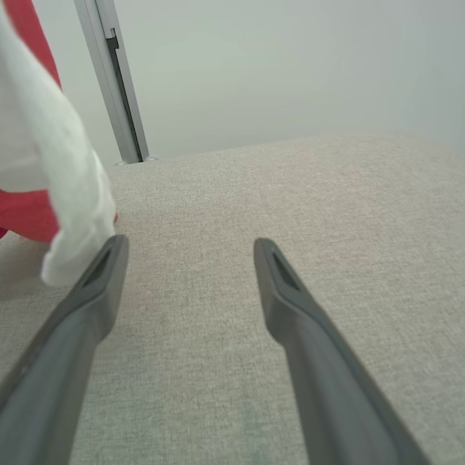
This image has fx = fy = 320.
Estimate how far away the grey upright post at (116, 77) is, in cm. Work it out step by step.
Actual span: about 6.8 cm
Endpoints: (99, 83), (130, 74)
Span in pixels = sqrt((130 - 99)^2 + (83 - 74)^2) = 32 px
Depth = focal length * actual span / span in pixels = 320 * 6.8 / 32 = 68.0 cm
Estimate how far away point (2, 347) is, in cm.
20.4
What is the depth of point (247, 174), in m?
0.35
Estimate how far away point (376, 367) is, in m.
0.17
